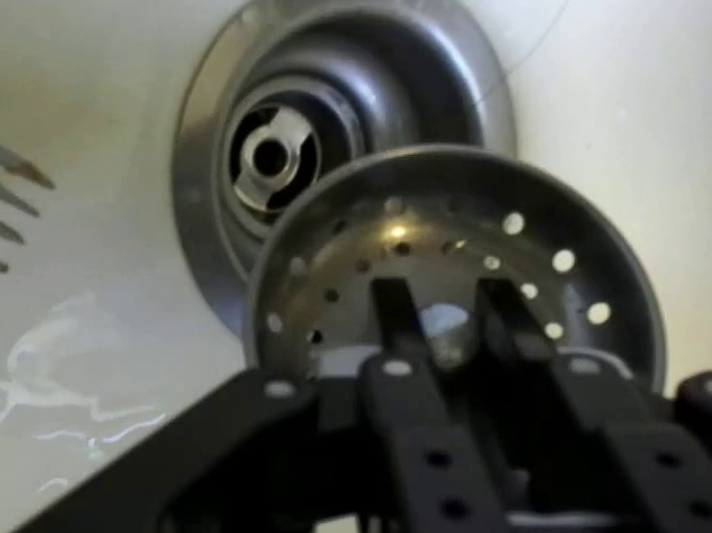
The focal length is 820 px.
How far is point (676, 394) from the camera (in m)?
0.12
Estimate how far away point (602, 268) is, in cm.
18.2
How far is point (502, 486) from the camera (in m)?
0.14
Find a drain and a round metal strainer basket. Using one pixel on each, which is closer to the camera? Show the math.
Drain: pixel (350, 70), depth: about 22.7 cm
Round metal strainer basket: pixel (435, 216), depth: about 18.7 cm
Comparison: 18.7 < 22.7
Answer: round metal strainer basket
